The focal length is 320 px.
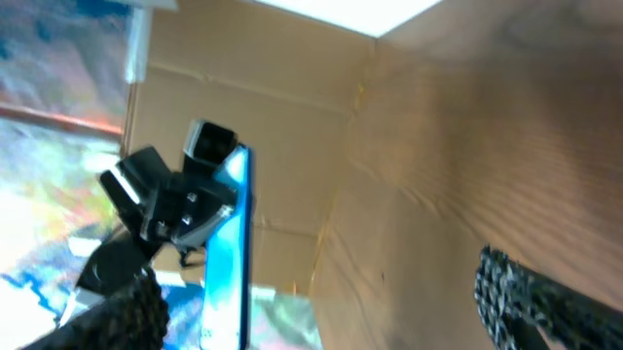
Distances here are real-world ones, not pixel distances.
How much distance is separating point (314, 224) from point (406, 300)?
52.1cm

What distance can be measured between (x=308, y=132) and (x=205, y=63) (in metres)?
0.324

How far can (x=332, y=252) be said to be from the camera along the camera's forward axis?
2.786 feet

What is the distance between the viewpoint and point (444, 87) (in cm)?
48.9

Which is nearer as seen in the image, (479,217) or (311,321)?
(479,217)

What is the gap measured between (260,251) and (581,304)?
956mm

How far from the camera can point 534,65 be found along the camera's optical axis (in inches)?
12.95

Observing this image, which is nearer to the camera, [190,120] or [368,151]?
[368,151]

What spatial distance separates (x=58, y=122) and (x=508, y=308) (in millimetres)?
990

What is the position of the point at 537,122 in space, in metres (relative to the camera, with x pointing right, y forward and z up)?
(0.229, 0.313, 0.052)

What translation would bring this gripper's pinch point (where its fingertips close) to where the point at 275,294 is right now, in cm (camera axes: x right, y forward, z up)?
(-10.6, 92.8, -35.7)

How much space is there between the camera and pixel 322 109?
2.935 ft

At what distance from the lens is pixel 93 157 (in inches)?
32.28

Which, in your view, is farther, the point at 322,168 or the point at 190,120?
the point at 322,168

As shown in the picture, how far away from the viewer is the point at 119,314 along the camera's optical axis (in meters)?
0.076

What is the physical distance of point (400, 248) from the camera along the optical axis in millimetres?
517

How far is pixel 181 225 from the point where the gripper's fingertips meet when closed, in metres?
0.223

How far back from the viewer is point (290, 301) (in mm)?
1037

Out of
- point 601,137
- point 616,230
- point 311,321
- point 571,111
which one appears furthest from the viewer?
point 311,321

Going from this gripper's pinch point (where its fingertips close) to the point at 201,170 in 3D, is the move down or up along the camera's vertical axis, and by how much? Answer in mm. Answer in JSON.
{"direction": "up", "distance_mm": 38}

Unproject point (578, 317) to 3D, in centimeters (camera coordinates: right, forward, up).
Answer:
(5.3, 6.2, -2.8)

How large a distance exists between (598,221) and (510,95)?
167mm

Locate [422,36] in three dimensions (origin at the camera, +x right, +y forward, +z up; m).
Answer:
(0.217, 0.595, 0.260)

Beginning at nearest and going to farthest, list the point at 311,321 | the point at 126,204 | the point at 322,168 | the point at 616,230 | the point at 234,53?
the point at 616,230
the point at 126,204
the point at 234,53
the point at 322,168
the point at 311,321

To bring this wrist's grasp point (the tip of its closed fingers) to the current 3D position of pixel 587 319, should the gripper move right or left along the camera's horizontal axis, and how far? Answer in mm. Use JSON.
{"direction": "right", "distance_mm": 54}

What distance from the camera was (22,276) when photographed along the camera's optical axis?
0.885 meters

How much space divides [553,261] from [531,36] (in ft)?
0.783
